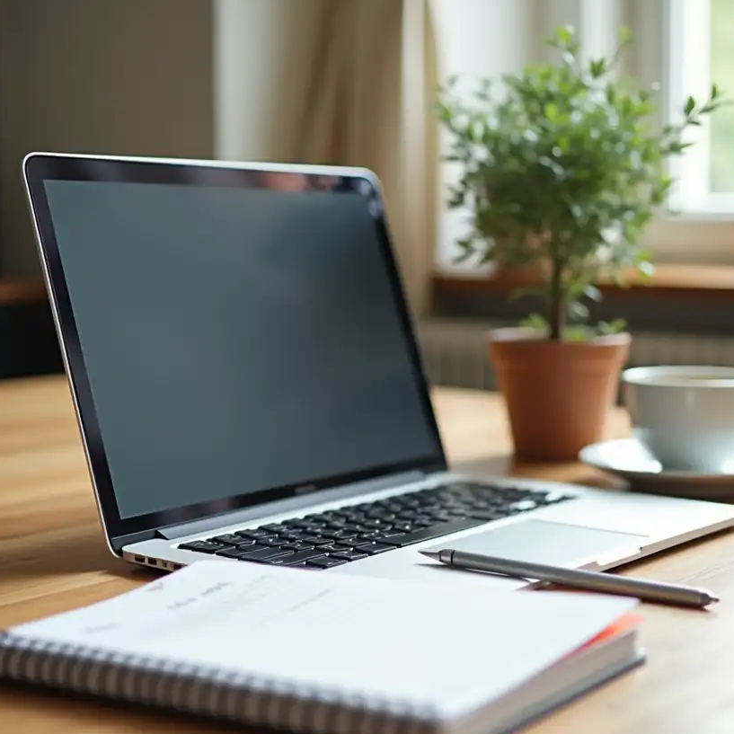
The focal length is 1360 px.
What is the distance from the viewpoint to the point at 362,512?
950 millimetres

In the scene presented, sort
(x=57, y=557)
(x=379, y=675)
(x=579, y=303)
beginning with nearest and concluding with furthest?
1. (x=379, y=675)
2. (x=57, y=557)
3. (x=579, y=303)

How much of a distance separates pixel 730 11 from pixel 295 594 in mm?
2066

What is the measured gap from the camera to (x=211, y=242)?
3.32 feet

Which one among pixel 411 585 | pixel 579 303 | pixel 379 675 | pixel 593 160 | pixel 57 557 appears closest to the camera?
pixel 379 675

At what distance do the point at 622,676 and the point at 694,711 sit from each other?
0.05 m

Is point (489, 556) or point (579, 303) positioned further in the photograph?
point (579, 303)

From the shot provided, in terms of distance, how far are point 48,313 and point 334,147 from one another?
67 centimetres

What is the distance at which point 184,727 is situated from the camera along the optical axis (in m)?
0.56

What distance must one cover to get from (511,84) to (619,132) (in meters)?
0.11

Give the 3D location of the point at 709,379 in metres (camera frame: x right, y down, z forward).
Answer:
(0.30, 0.01, 1.21)

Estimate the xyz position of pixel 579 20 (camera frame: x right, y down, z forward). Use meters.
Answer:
(0.40, -0.65, 2.57)

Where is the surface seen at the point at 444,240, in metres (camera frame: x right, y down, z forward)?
(0.14, -0.24, 2.55)

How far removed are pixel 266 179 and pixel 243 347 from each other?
16cm

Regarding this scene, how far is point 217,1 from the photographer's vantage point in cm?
247

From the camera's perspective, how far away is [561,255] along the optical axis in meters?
1.28

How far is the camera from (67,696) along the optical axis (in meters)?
0.60

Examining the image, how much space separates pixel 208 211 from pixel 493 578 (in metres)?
0.39

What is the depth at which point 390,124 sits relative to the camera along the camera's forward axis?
2376mm

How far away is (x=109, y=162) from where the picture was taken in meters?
0.95

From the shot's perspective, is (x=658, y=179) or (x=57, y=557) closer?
(x=57, y=557)

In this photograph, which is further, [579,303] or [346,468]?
[579,303]

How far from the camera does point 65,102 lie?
2.84 m
